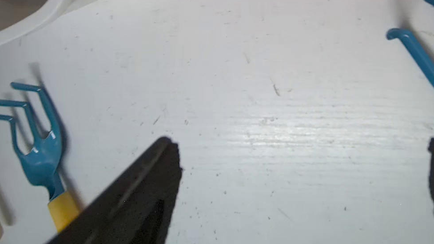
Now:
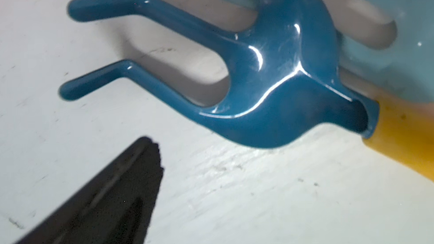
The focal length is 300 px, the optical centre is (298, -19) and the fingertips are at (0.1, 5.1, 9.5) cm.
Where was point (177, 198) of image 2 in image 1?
[387, 130]
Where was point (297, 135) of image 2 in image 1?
out of view
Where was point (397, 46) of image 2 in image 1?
out of view
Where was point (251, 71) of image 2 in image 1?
out of view
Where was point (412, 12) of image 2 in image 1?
out of view
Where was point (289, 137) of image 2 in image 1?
out of view
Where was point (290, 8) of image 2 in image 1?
out of view
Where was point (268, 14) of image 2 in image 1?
out of view
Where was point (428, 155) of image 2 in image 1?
out of view
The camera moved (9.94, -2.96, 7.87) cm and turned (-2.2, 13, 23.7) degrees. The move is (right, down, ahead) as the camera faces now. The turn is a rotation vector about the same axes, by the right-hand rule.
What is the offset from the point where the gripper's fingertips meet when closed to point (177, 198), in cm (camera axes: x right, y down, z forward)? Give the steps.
Same point in image 1: (387, 130)
Lens distortion: small
Corrected for the turn = (387, 130) rotated by (2.2, -13, -23.7) degrees = (363, 77)
Parallax in x = 363 - 177 = 186 px
Pixels from centre = 363 - 298 = 65 px
Depth = (focal length * move right - pixels from centre * move ahead) / parallax = (300 * 9.94 - 65 * 7.87) / 186 = (2982 - 511.55) / 186 = 2470.45 / 186 = 13.3 cm
Right of the camera: about -5.4 cm
Down from the camera: about 9.0 cm
From the fingertips = (right, down, depth) - fingertips = (-5.4, 9.0, 13.3) - (0.1, 5.1, 9.5) = (-5.5, 3.9, 3.8) cm
Between the fingers? no
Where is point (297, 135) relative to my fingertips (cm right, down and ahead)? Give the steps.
Same point in image 1: out of view, so can't triangulate
Depth: about 11.8 cm
Right of the camera: about 0.0 cm
Down from the camera: about 5.7 cm
From the fingertips = (right, down, depth) - fingertips = (0.0, 5.7, 11.8) - (0.1, 5.1, 9.5) = (-0.1, 0.6, 2.3) cm
Between the fingers? no
